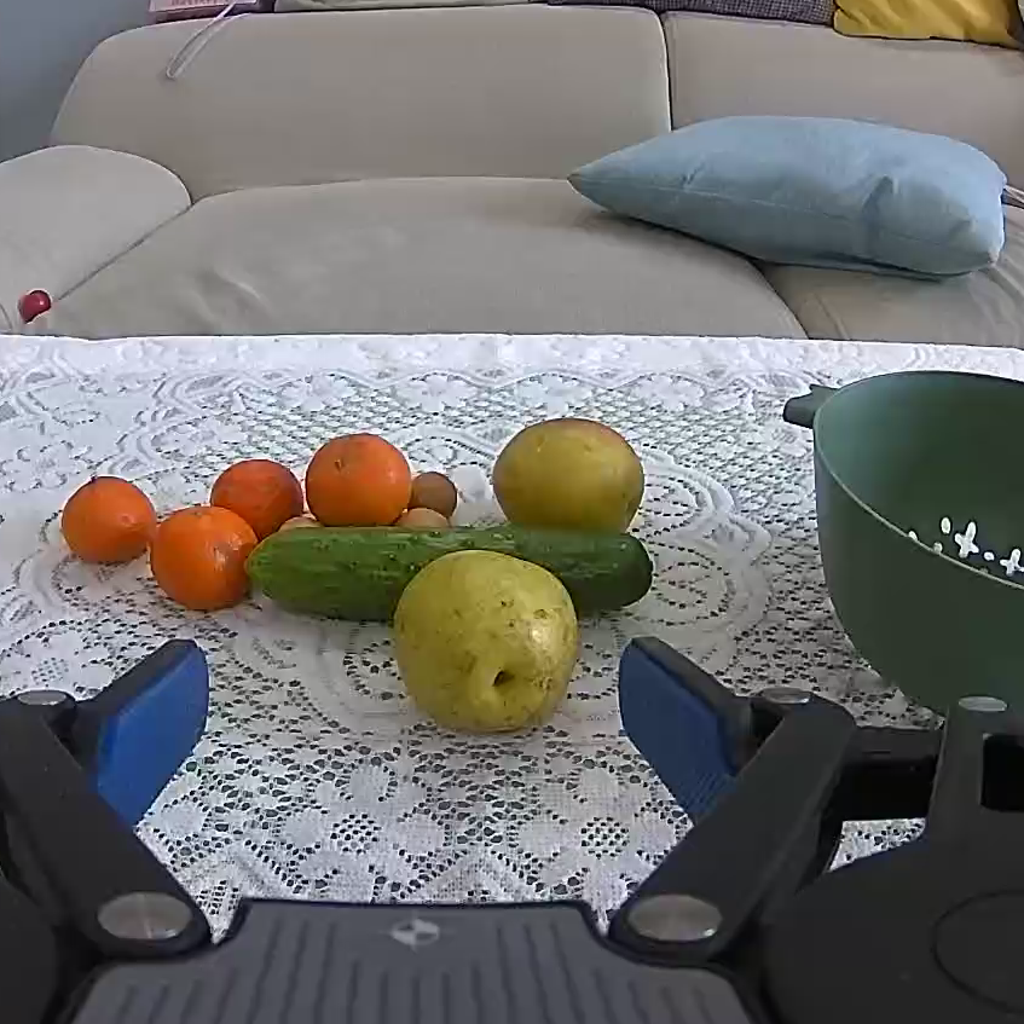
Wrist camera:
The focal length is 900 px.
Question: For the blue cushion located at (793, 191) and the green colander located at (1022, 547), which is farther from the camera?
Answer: The blue cushion

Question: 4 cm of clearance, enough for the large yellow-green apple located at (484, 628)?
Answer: Nope

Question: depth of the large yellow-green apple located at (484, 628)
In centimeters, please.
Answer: 27.8 cm

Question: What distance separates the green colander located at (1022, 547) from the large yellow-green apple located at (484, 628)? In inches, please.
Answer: 11.5 in

